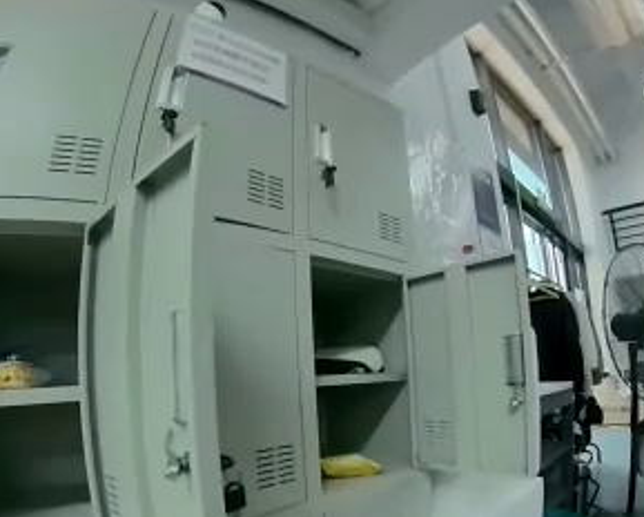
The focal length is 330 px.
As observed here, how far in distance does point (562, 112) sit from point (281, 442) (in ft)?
20.185

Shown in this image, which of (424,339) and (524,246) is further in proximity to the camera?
(524,246)

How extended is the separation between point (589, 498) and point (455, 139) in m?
2.210

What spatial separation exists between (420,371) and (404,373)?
0.185ft

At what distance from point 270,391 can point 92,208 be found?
0.355m

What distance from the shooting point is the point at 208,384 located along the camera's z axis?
0.220 m

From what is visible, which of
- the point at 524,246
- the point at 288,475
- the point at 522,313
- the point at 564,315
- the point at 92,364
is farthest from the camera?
the point at 524,246

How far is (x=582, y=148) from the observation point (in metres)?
5.192

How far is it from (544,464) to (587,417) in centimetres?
158.6

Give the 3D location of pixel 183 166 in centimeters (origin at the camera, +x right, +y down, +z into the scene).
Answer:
(-12.3, -8.7, 30.9)

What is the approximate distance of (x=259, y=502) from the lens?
1.291 feet

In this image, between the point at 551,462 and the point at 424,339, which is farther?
the point at 551,462

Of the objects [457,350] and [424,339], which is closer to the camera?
[457,350]

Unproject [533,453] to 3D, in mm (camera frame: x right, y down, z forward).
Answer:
(372, 318, 446)

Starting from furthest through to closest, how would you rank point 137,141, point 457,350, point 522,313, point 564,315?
point 564,315 → point 457,350 → point 522,313 → point 137,141

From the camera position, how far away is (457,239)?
3.255ft

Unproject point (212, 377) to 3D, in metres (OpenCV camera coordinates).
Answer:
(-0.079, 0.081, 0.224)

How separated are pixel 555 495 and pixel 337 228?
1.673m

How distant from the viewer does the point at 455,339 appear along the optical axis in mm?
603

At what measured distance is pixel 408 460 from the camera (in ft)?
2.112

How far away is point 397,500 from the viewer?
527 mm

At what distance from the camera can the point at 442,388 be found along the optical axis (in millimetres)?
600

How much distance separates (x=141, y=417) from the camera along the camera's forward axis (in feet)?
0.879
